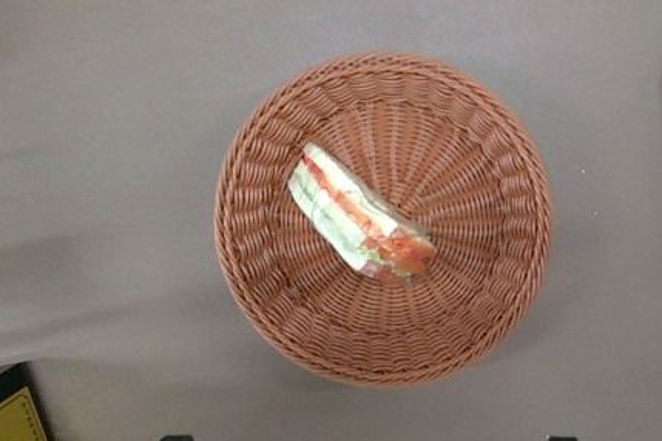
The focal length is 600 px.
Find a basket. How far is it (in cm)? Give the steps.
Position in the image: (455, 293)
Opposite edges: (215, 219), (550, 219)
Size in the image = 550 - 215 = 335 px
Actual size ≈ 28.8 cm
Distance from the camera = focal length · actual size / size in the image = 600 · 28.8 / 335 = 51.6 cm
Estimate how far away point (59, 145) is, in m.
0.553
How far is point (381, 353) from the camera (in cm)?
56.0
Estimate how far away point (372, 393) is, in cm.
60.8
